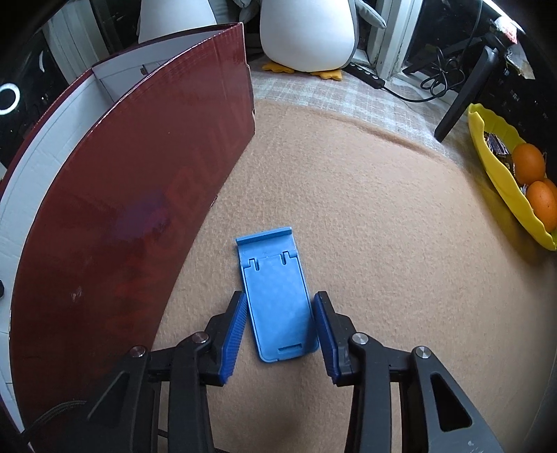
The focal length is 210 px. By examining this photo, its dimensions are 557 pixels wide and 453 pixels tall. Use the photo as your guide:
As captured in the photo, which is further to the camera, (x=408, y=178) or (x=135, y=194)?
(x=408, y=178)

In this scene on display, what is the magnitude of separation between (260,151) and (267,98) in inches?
3.51

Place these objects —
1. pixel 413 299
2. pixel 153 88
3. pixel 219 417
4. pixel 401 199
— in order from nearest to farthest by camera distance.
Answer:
pixel 153 88 → pixel 219 417 → pixel 413 299 → pixel 401 199

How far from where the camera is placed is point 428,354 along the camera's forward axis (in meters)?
0.06

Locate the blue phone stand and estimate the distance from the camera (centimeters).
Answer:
[276,296], 12.4 centimeters

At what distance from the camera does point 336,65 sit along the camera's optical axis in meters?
0.20

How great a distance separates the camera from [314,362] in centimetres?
11.4

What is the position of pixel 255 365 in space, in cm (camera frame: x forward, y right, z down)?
(11.4, -1.5, 7.4)

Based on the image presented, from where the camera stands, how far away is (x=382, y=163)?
0.535ft

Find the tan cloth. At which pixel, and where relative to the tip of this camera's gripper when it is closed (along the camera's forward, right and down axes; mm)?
(383, 227), offset (14, 74, -48)

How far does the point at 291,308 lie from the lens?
0.399ft

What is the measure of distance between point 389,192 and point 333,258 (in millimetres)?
74

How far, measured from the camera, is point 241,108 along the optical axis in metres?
0.13

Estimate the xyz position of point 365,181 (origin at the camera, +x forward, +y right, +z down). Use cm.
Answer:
(15.6, 6.8, -4.8)

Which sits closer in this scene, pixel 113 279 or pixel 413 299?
pixel 113 279

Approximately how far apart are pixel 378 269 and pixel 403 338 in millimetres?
51

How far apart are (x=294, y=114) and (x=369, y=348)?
0.661 feet

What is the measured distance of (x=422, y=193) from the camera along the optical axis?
0.15 m

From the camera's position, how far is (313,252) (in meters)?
0.14
